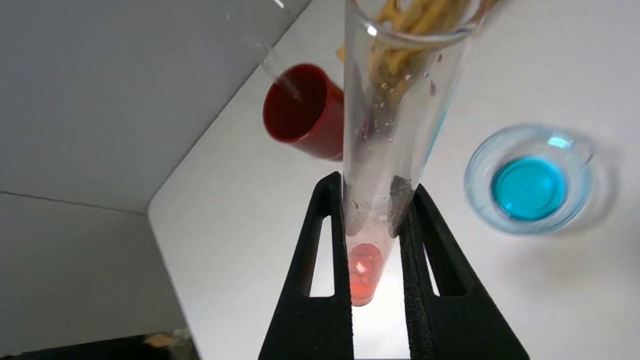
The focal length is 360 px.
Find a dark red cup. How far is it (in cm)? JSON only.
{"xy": [295, 123], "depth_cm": 40.1}
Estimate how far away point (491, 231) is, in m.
0.324
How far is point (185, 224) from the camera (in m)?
0.552
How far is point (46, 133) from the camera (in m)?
0.445
